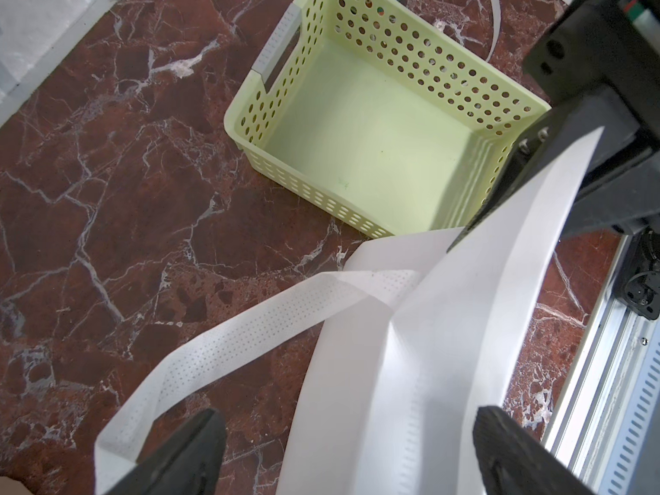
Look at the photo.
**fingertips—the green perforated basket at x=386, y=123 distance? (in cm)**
35.6

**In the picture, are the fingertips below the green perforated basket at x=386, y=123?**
yes

